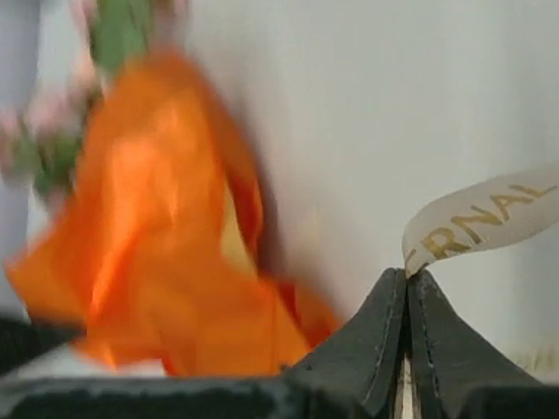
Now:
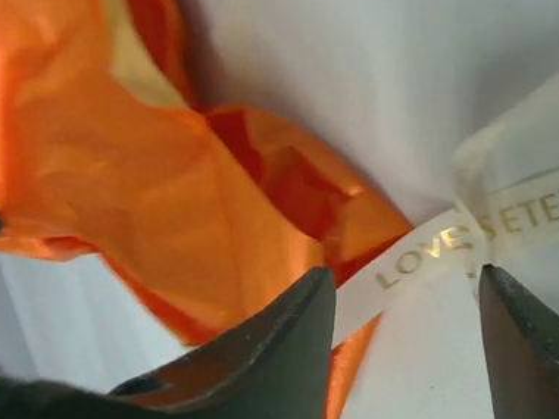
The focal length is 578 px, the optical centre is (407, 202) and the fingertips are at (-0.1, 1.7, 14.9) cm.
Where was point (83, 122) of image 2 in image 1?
[179, 276]
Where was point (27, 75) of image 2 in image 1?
[149, 239]
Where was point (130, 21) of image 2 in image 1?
[236, 220]
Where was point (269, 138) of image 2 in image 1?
[308, 308]
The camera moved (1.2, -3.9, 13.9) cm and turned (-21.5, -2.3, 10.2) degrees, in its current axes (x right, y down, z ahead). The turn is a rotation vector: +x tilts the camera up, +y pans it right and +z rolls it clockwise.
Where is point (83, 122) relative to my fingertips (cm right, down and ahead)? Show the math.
In image 1: (179, 276)
Lens distortion: small
With the camera's turn undone = (179, 276) rotated by (21.5, 2.3, -10.2) degrees = (201, 95)
Shift in x = 201 - 83 = 118 px
Pixels from centre = 201 - 407 = -206 px
Depth = (focal length × move right - pixels from centre × move ahead) / shift = (578 × 1.2 - (-206) × 13.9) / 118 = (693.6 - (-2863.4)) / 118 = 3557 / 118 = 30.1 cm
Right of the camera = (x - centre x) × depth / focal length = (83 - 407) × 30.1 / 578 = -16.9 cm
Down from the camera = (y - centre y) × depth / focal length = (122 - 202) × 30.1 / 578 = -4.2 cm
Offset = (right, down, depth) - fingertips = (-16.9, -4.2, 30.1) - (-0.1, 1.7, 14.9) = (-16.8, -5.9, 15.2) cm
Between the fingers? no
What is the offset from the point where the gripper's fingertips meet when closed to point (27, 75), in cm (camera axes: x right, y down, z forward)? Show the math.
In image 1: (149, 239)
Lens distortion: small
With the camera's turn undone = (149, 239) rotated by (21.5, 2.3, -10.2) degrees = (160, 64)
Shift in x = 160 - 27 = 133 px
Pixels from centre = 160 - 407 = -247 px
Depth = (focal length × move right - pixels from centre × move ahead) / shift = (578 × 1.2 - (-247) × 13.9) / 133 = (693.6 - (-3433.3)) / 133 = 4126.9 / 133 = 31.0 cm
Right of the camera ≈ -20.6 cm
Down from the camera ≈ -6.8 cm
Offset = (right, down, depth) - fingertips = (-20.6, -6.8, 31.0) - (-0.1, 1.7, 14.9) = (-20.5, -8.5, 16.1) cm
Between the fingers? no
